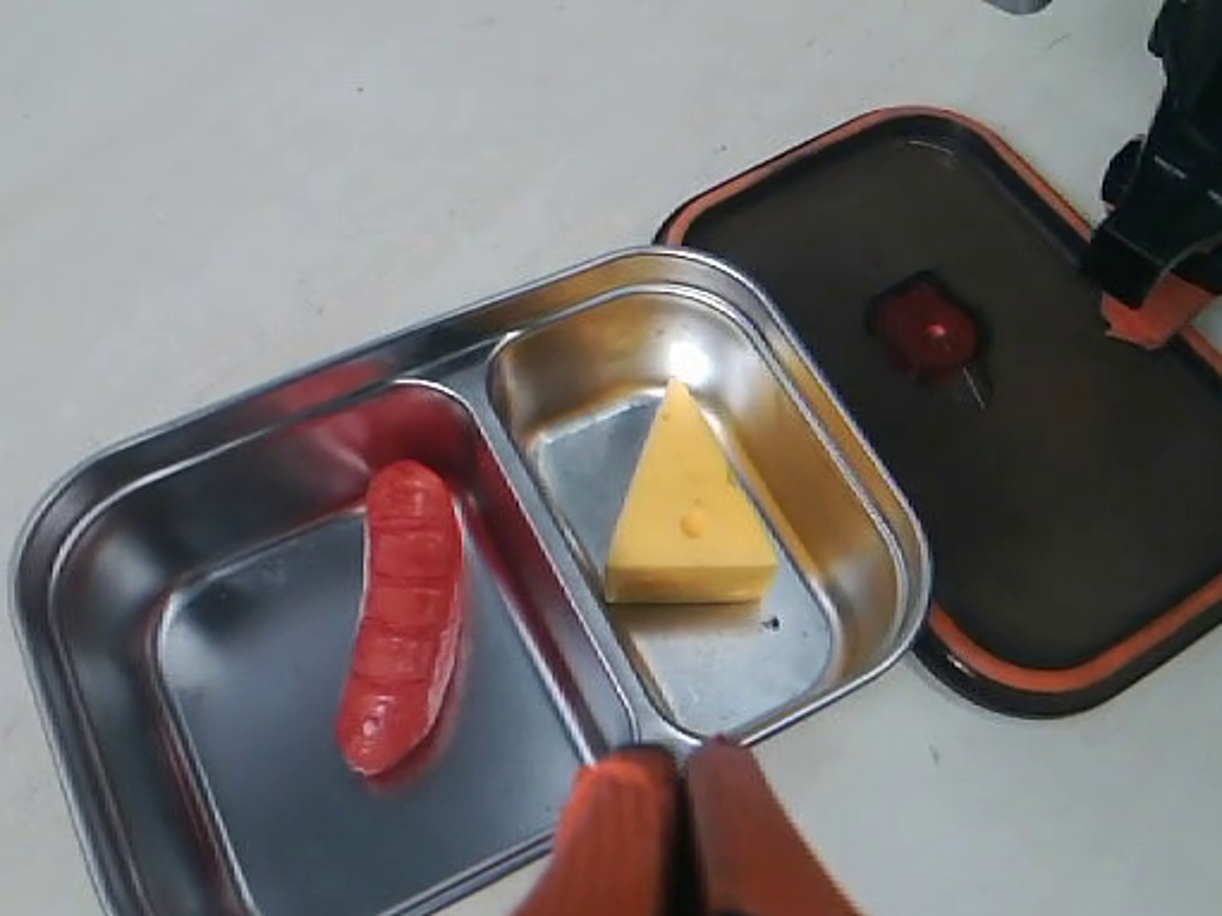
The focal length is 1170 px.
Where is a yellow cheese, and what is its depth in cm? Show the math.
Position in the image: (692, 503)
Edge pixels: (688, 603), (705, 420)
Size in the image = sqrt((705 - 688)^2 + (603 - 420)^2) = 184 px
Actual size: about 5.7 cm
Distance from the camera = focal length * actual size / size in the image = 1170 * 5.7 / 184 = 36.2 cm
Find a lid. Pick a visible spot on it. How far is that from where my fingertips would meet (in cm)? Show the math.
Where the fingertips would meet: at (683, 834), depth: about 12.0 cm
Lid: at (1101, 479), depth: about 39.4 cm
Ahead = object depth - fingertip depth = 39.4 - 12.0 = 27.4 cm
Right of the fingertips: about 14.3 cm
Down from the fingertips: about -4.6 cm
Distance = sqrt(ahead^2 + right^2 + down^2) = sqrt(27.4^2 + 14.3^2 + (-4.6)^2) = 31.2 cm
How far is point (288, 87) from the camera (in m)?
0.47
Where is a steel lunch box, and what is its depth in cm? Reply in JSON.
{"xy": [72, 721], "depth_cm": 29.2}
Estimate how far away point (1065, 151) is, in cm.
46.6
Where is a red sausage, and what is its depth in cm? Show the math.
Position in the image: (402, 613)
Edge pixels: (360, 616), (464, 629)
Size in the image = sqrt((464 - 360)^2 + (629 - 616)^2) = 105 px
Actual size: about 3.0 cm
Distance from the camera = focal length * actual size / size in the image = 1170 * 3.0 / 105 = 33.4 cm
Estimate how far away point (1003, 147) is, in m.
0.45
